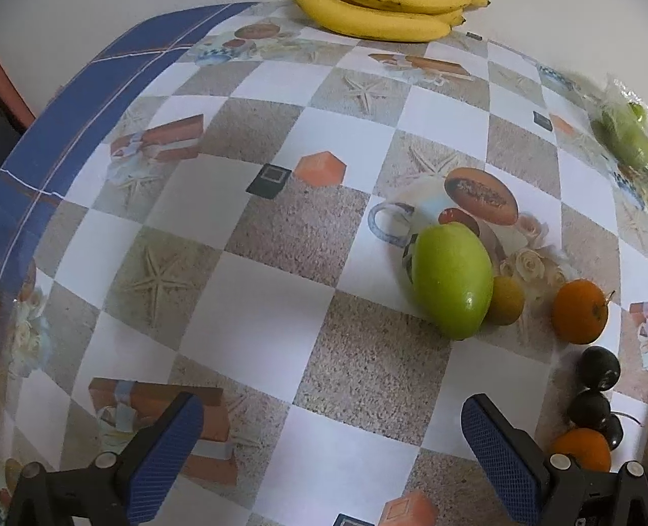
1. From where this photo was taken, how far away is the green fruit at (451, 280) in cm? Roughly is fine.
Roughly 12 centimetres.
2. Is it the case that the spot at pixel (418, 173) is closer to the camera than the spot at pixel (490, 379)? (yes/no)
no
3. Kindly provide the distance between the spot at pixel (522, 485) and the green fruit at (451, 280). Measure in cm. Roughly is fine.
About 9 centimetres.
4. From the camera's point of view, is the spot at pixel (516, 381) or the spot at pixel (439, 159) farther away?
The spot at pixel (439, 159), it's more distant.
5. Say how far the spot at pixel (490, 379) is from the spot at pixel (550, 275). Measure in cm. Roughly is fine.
Approximately 8 centimetres.
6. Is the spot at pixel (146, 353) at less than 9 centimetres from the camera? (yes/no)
no
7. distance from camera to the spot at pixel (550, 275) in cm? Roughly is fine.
16 centimetres.
